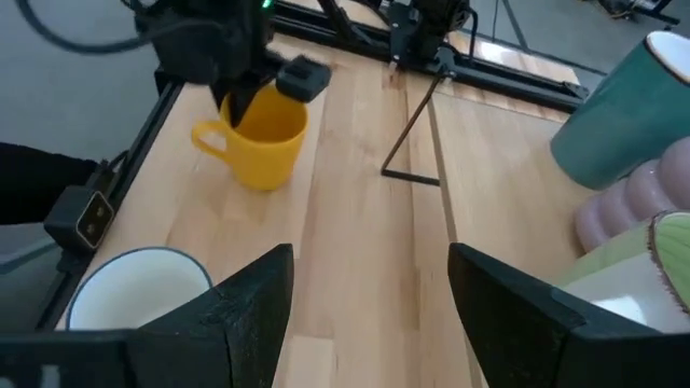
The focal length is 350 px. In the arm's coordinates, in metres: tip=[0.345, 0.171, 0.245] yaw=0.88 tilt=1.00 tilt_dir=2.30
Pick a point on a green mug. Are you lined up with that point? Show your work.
Green mug: pixel (619, 130)
Going straight down, the gripper lands at: (286, 384)
Offset right in the picture ≈ 0.248 m
Offset up in the picture ≈ 0.173 m
Picture right, in the arm's axes = (cos(yaw), sin(yaw)) = (cos(0.88), sin(0.88)) = (0.637, 0.771)
Picture up, in the arm's axes = (-sin(yaw), cos(yaw)) = (-0.771, 0.637)
Move = offset right * picture right + offset up * picture up = 0.248 * (0.637, 0.771) + 0.173 * (-0.771, 0.637) = (0.025, 0.301) m
Goal = tip + move = (0.345, 0.171) + (0.025, 0.301) = (0.370, 0.472) m
Length of the move = sqrt(0.025^2 + 0.301^2) = 0.302 m
Lined up (within 0.02 m)? 0.302 >= 0.02, so no
